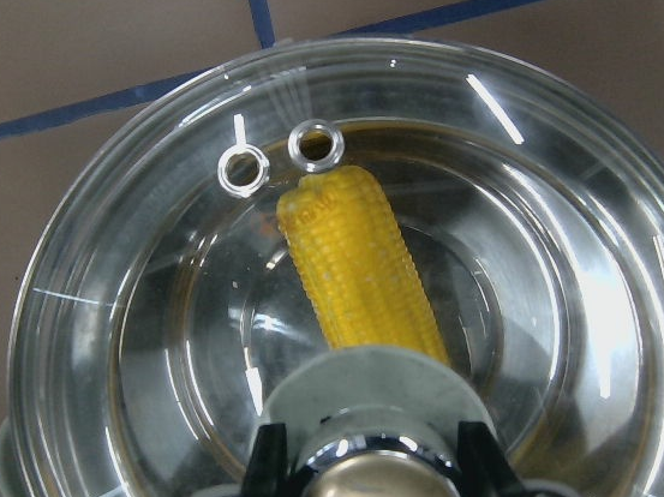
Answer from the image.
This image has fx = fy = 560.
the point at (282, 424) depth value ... 15 cm
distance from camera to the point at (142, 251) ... 21 cm
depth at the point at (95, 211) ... 19 cm
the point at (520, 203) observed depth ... 23 cm
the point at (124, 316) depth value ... 22 cm
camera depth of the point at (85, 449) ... 21 cm
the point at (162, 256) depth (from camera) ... 22 cm
